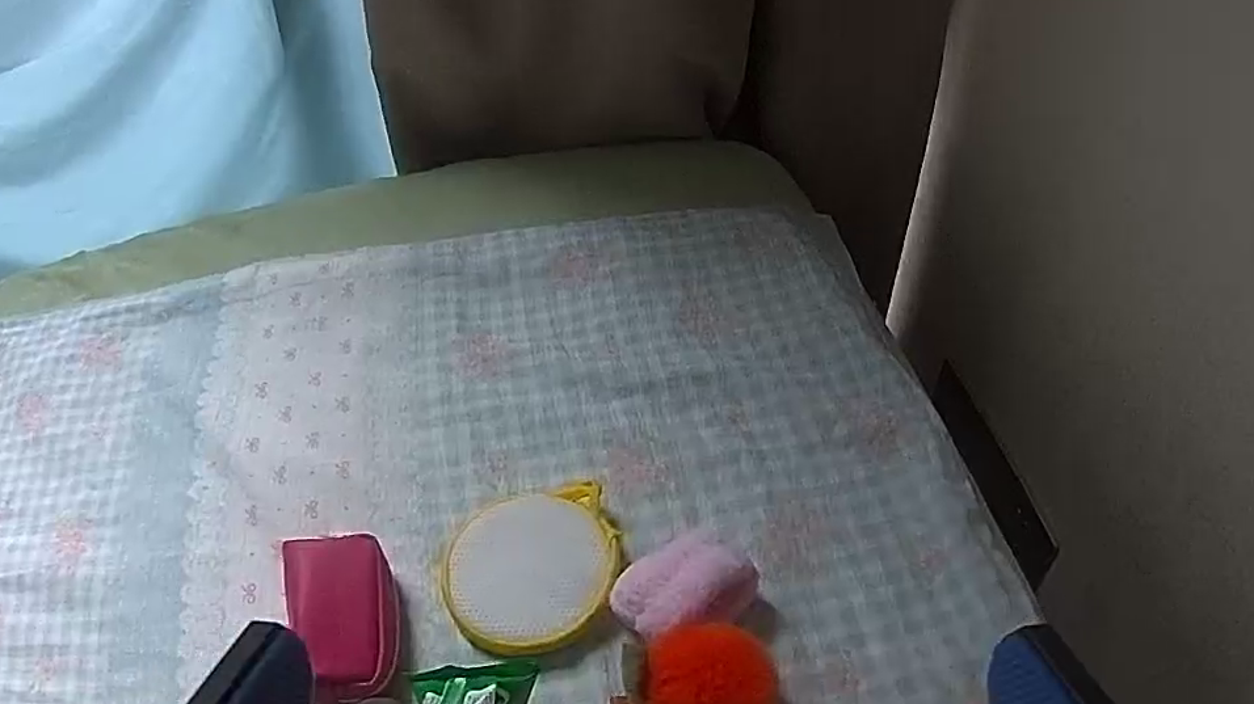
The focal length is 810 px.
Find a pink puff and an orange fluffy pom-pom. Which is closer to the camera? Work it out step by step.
Pink puff: pixel (697, 576), depth ≈ 43.1 cm
Orange fluffy pom-pom: pixel (711, 688), depth ≈ 37.5 cm
Comparison: 37.5 < 43.1
Answer: orange fluffy pom-pom
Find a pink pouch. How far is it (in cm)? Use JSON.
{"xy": [340, 582], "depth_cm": 44.1}
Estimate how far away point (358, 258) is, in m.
0.671
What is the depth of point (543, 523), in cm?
49.0
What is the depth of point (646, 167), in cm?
77.2
